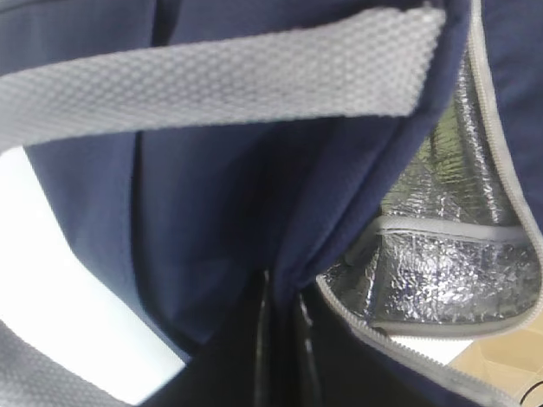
Compute the depth of pixel <403, 240> in camera coordinates.
=> 9.7 inches
From the camera, how far is pixel <330, 377>?
=> 2.8 inches
Is pixel <384, 241> or pixel <375, 157> the nearer one?
=> pixel <375, 157>
How far back from the lens is pixel <202, 90>?
=> 3.6 inches
What's the camera's distance to pixel <244, 384>?
=> 2.7 inches
Using depth, how far is pixel <384, 241> from pixel <322, 313>?
=> 6.4 inches
